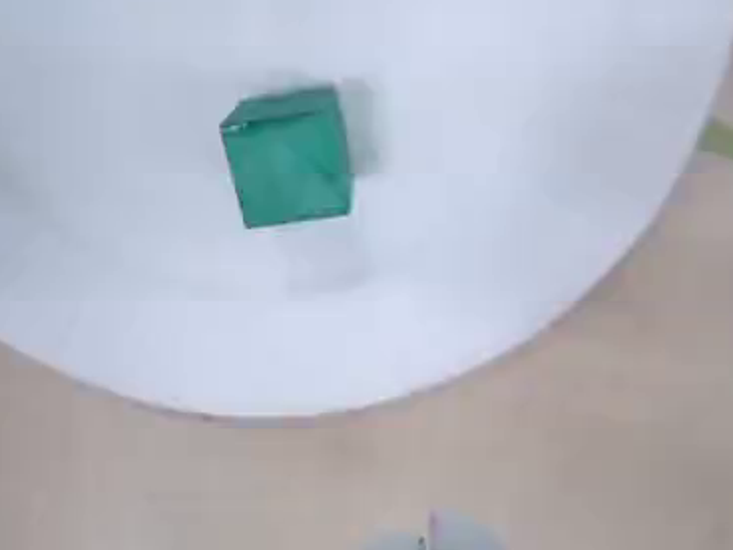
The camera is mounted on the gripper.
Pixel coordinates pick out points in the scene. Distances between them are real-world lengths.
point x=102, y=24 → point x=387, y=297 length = 3.2 inches.
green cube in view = Yes.
